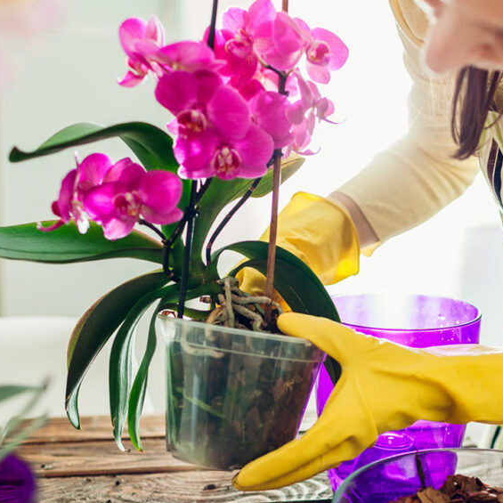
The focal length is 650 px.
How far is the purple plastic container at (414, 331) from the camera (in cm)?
70.9
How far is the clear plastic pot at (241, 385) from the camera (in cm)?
50.0
